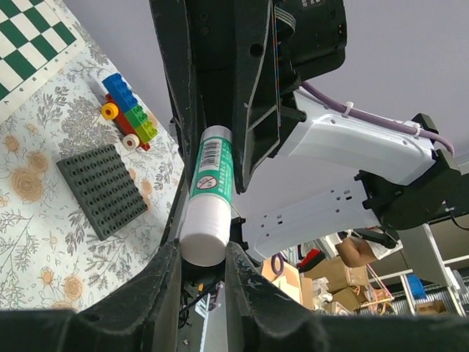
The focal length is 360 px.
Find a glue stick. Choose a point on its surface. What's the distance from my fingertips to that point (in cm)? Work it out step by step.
Where the fingertips would meet: at (202, 249), depth ≈ 14.9 cm
Glue stick: at (204, 237), depth ≈ 13.8 cm
Forward = object depth − fingertip depth = 13.8 − 14.9 = -1.1 cm
Right of the fingertips ≈ 0.1 cm
Down from the fingertips ≈ -0.6 cm
Total distance = √(forward² + right² + down²) = √((-1.1)² + 0.1² + (-0.6)²) = 1.3 cm
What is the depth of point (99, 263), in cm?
50.2
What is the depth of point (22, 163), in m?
0.45
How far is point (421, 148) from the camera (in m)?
0.40
